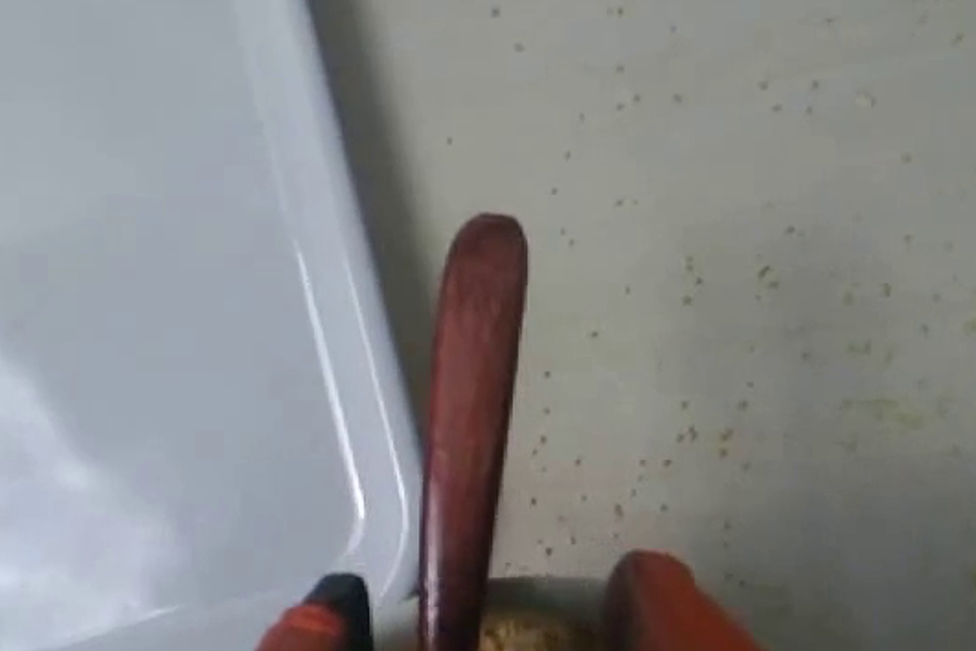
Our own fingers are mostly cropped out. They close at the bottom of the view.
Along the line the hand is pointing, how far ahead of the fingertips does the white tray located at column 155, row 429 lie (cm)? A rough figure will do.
10 centimeters
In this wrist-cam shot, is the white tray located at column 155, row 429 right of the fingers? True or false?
false
